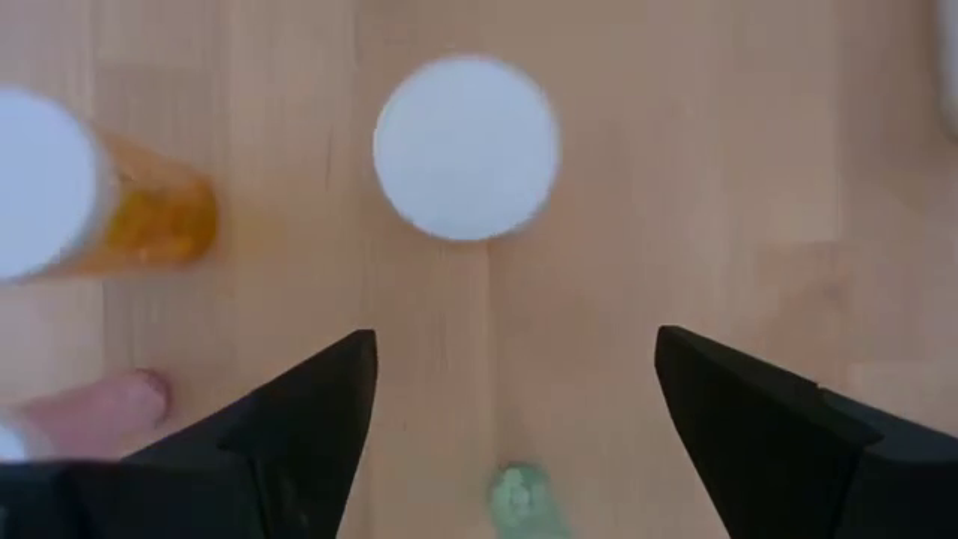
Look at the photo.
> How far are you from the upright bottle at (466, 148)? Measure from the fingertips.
The fingertips are 4.9 cm from the upright bottle at (466, 148).
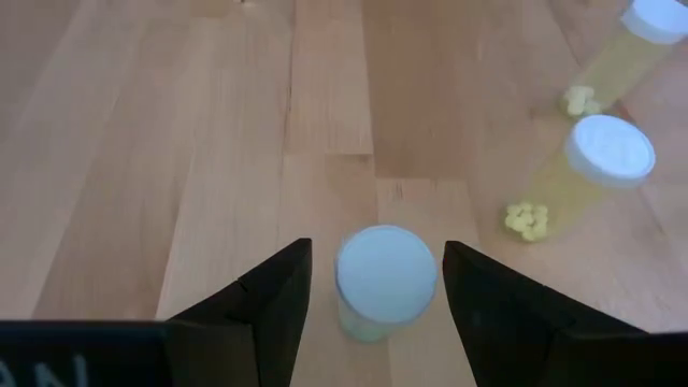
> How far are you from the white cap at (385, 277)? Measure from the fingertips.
The fingertips are 2.1 cm from the white cap at (385, 277).
